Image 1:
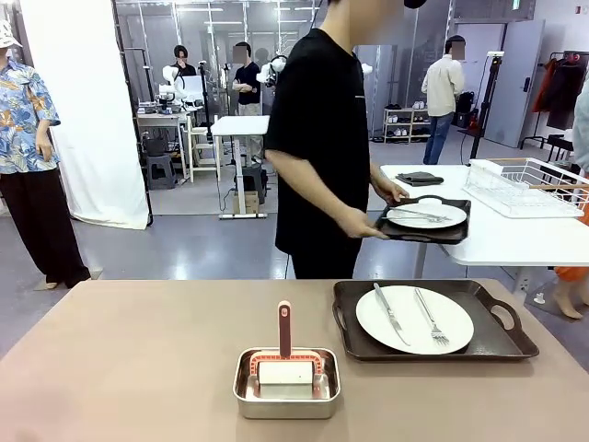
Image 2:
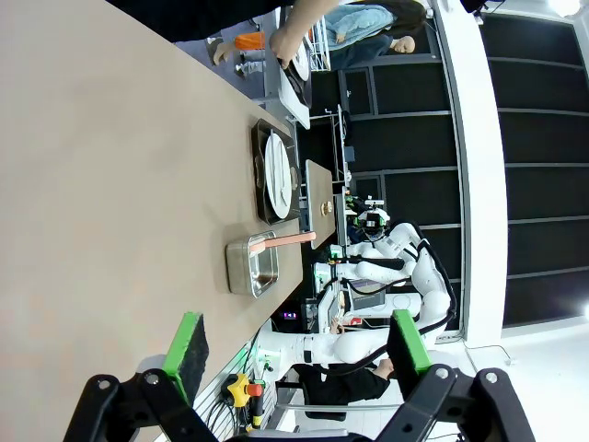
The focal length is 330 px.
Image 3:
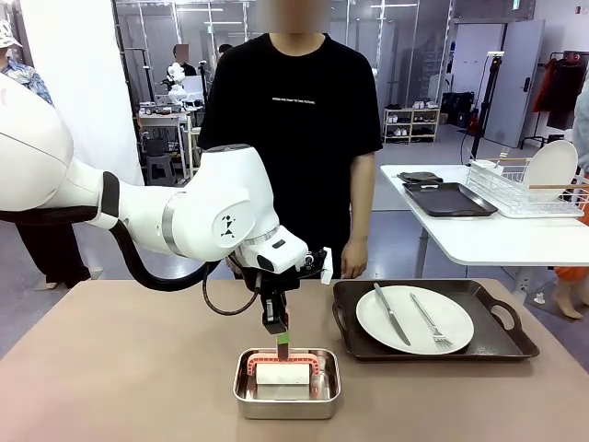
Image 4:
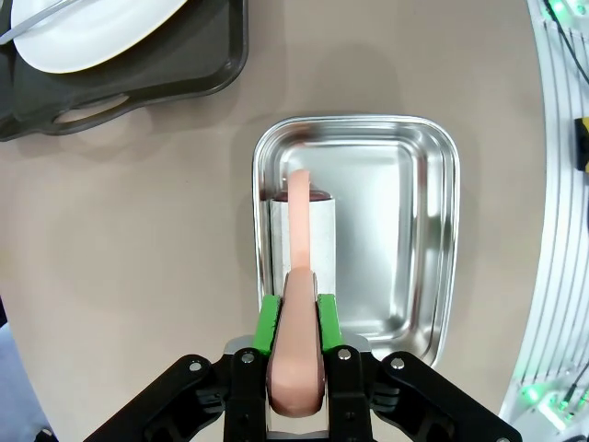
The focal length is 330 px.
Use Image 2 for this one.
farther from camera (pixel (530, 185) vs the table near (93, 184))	Pixel (530, 185)
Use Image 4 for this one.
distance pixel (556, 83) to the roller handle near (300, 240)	1.6 feet
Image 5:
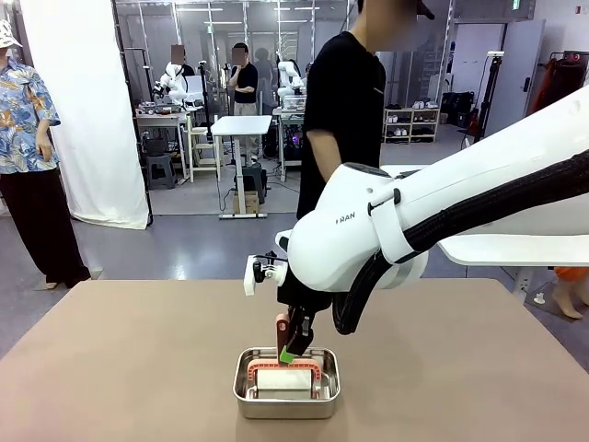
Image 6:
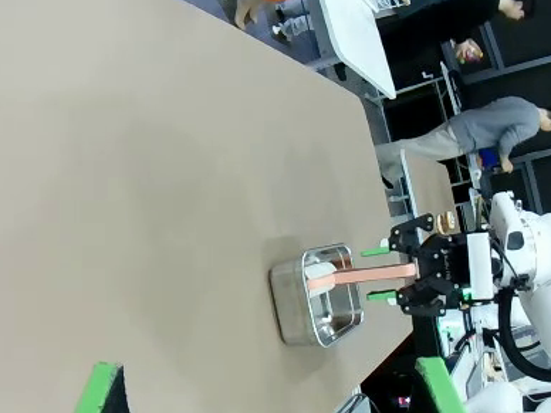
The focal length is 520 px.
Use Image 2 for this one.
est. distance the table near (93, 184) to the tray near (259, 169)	1.9 feet
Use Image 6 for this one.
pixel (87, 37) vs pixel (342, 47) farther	Pixel (342, 47)
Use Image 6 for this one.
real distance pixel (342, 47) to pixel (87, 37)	3.1 feet
